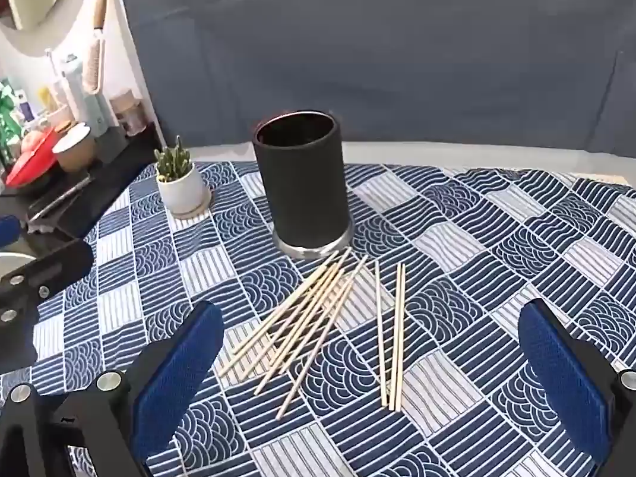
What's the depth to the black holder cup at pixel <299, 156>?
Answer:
399 millimetres.
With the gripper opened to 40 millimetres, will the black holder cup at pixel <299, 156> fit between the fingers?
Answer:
No.
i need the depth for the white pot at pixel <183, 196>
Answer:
543 millimetres.
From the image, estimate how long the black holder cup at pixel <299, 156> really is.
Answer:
198 millimetres.
